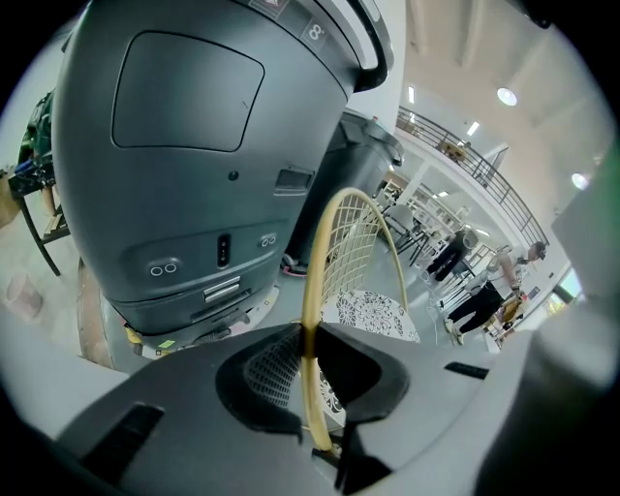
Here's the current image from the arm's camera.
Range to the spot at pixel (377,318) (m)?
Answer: 0.414
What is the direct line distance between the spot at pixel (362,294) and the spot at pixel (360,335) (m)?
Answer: 0.411
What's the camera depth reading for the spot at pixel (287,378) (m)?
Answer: 0.083
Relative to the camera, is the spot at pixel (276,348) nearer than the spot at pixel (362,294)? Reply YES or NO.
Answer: YES
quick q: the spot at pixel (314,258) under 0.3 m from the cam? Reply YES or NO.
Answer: YES
